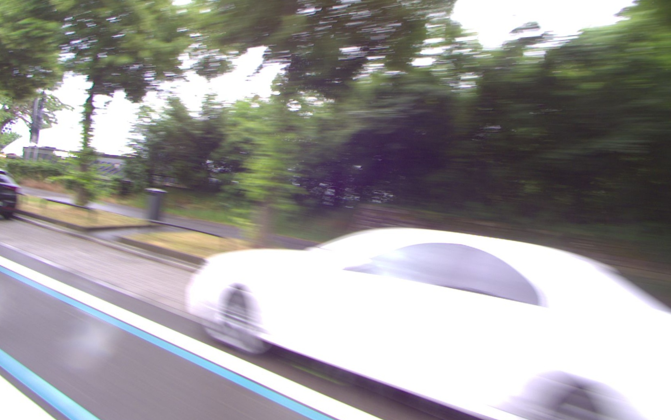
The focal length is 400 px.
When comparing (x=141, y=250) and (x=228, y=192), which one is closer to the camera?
(x=141, y=250)

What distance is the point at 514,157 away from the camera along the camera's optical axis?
41.2ft

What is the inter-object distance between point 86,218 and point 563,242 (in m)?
13.3

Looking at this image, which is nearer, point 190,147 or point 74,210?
point 74,210

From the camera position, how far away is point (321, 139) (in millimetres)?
14923

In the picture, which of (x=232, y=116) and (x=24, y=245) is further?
(x=232, y=116)

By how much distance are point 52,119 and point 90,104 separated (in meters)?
43.5

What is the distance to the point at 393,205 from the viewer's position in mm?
14405

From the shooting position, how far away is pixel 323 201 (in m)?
16.5

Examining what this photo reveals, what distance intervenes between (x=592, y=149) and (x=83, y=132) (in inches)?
592

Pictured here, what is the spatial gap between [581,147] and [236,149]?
13.5 metres

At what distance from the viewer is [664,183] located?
12.1 metres

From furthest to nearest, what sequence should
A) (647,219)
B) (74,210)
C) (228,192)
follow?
(228,192) > (74,210) > (647,219)

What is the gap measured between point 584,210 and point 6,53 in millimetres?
22218

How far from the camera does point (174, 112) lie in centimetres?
1731

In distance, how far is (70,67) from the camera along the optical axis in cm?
1156

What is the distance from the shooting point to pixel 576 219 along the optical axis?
1286 centimetres

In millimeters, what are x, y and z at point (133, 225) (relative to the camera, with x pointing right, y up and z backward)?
(-5875, -433, -11522)

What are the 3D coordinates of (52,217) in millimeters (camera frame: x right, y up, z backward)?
(-8205, -213, -11381)

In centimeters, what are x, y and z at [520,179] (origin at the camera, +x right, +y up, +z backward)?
(624, 98, -1375)

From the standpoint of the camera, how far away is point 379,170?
1593 cm

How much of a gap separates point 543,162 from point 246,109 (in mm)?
14007

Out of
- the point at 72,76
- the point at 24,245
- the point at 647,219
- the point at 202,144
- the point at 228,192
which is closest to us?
the point at 24,245
